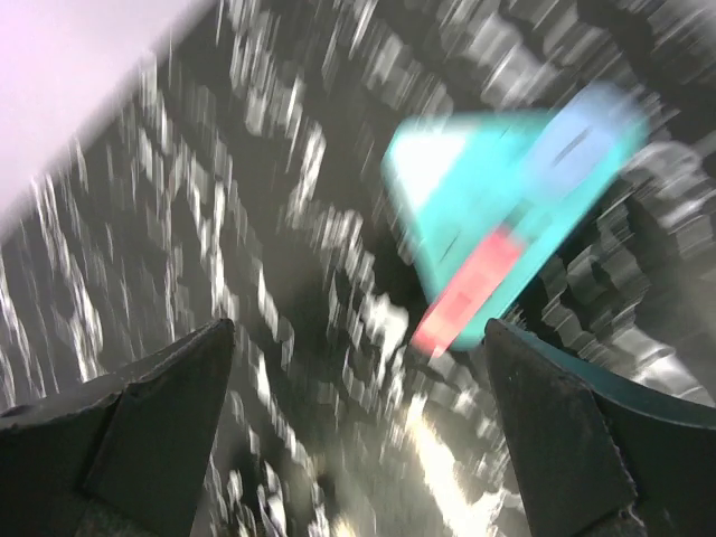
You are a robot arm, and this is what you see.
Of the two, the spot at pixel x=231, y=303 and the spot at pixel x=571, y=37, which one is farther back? spot at pixel x=231, y=303
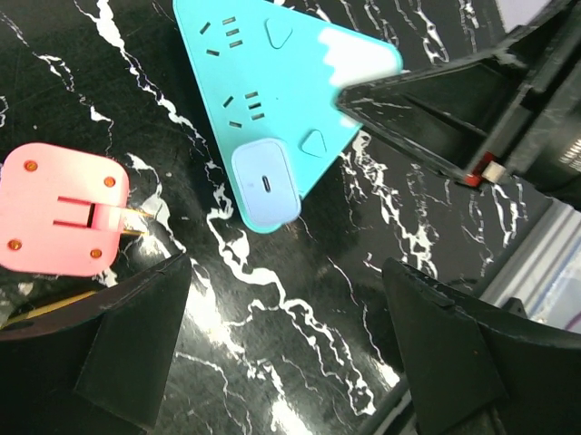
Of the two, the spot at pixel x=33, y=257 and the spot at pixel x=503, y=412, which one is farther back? spot at pixel x=33, y=257
